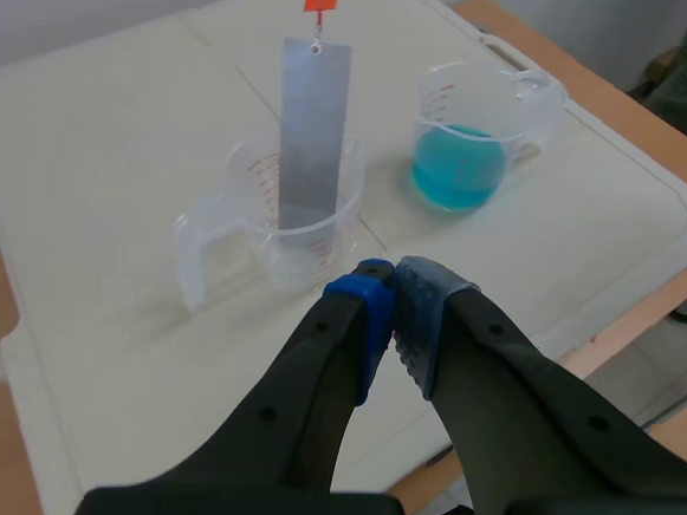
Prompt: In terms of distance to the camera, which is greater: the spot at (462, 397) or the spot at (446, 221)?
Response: The spot at (446, 221)

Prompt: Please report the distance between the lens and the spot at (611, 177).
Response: 418 mm

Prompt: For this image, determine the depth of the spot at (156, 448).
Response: 286 mm

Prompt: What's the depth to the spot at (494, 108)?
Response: 389 mm

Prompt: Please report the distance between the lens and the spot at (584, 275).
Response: 360 mm

